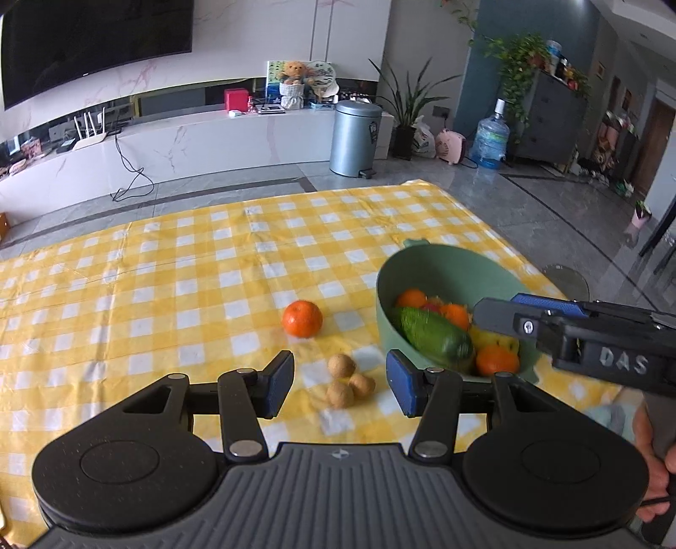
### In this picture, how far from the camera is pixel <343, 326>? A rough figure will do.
37 centimetres

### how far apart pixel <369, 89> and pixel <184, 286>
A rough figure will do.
200 centimetres

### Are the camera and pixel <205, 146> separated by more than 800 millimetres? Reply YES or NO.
YES

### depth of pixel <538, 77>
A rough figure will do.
181 centimetres

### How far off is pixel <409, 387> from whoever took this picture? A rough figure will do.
11 centimetres

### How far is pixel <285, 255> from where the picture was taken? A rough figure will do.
46 centimetres

